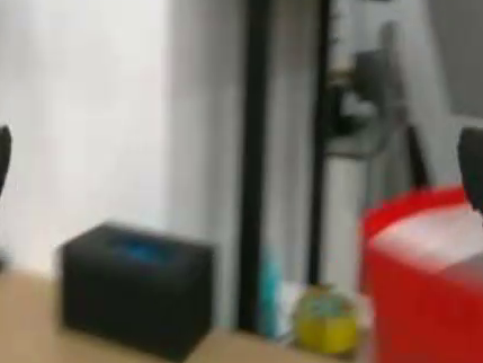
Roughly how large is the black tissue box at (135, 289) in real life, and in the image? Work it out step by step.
True size ≈ 21.8 cm
Edge pixels: (61, 272), (212, 308)
Apparent size = √((212 - 61)² + (308 - 272)²) = 155 px
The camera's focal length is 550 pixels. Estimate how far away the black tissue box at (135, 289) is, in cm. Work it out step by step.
Distance from the camera = focal length · true size / apparent size = 550 · 21.8 / 155 = 77.4 cm
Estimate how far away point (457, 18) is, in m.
1.715
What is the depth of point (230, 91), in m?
1.011
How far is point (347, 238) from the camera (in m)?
1.833
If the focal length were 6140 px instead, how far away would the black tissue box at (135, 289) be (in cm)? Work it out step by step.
Distance from the camera = focal length · true size / apparent size = 6140 · 21.8 / 155 = 863.6 cm
